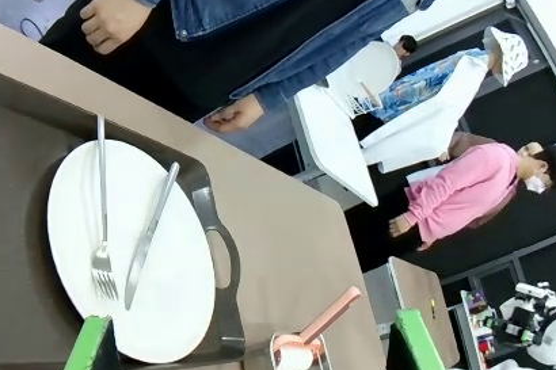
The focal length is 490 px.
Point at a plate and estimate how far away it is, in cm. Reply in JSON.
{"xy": [181, 302], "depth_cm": 55.8}
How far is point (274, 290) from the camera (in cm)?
80.8
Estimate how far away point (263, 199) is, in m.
0.90
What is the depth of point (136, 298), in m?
0.51
